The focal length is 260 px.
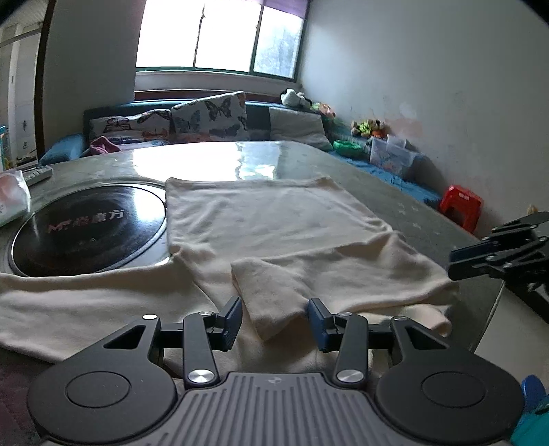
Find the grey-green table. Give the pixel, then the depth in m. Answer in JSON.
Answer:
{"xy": [422, 219], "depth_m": 0.417}

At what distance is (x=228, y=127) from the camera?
183.5 cm

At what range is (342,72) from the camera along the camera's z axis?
2.31 meters

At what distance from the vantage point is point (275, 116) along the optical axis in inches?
82.21

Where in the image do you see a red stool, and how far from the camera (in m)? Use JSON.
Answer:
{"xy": [461, 205], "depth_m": 1.452}

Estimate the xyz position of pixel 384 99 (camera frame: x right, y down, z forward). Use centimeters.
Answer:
(104.8, -138.3, 203.1)

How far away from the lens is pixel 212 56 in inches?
87.44

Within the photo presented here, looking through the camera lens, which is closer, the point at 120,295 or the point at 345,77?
the point at 120,295

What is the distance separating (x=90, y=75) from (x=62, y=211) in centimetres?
181.9

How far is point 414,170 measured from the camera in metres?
1.89

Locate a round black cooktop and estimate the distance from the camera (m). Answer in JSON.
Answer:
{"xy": [89, 226], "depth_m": 0.254}

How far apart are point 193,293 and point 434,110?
2.36 metres

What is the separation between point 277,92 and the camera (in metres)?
2.78

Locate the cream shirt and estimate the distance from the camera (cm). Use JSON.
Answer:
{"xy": [274, 219], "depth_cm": 31.2}

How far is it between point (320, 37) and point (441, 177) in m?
2.22

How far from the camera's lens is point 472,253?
219mm

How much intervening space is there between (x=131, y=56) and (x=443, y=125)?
255.6 cm

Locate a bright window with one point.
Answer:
(219, 34)

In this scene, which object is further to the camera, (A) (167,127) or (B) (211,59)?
(B) (211,59)

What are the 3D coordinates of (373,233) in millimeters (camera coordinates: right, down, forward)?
(128, -12, 322)

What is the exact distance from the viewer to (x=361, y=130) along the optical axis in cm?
221.9
